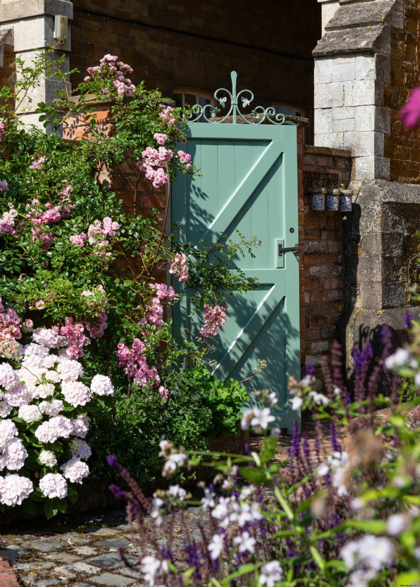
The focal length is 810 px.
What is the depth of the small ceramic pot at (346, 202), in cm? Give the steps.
Opposite edges: (346, 189), (345, 212)
Real size ≈ 21.8 cm
Size in the image = √((346 − 345)² + (212 − 189)²) = 23 px
Depth = focal length × real size / size in the image = 810 × 21.8 / 23 = 767.7 cm
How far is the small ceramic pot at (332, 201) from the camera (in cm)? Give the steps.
Opposite edges: (332, 188), (331, 211)
Real size ≈ 21.1 cm
Size in the image = √((332 − 331)² + (211 − 188)²) = 23 px
Depth = focal length × real size / size in the image = 810 × 21.1 / 23 = 743.1 cm
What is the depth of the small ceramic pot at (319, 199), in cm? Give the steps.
Opposite edges: (318, 188), (318, 211)
Real size ≈ 21.3 cm
Size in the image = 211 − 188 = 23 px
Depth = focal length × real size / size in the image = 810 × 21.3 / 23 = 750.1 cm
